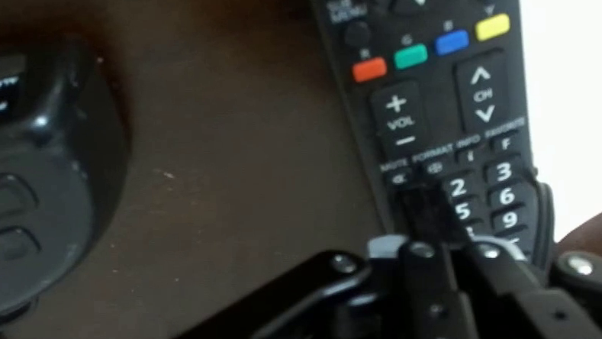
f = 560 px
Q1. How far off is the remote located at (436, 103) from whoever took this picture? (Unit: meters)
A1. That's 0.146 meters.

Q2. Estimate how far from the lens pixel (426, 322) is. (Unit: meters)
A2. About 0.094 meters from the camera.

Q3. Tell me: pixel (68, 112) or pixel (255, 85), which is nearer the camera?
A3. Pretty sure it's pixel (68, 112).

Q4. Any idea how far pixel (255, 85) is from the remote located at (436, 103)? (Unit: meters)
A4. Just about 0.053 meters.

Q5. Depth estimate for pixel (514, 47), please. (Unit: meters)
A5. The depth is 0.140 meters.

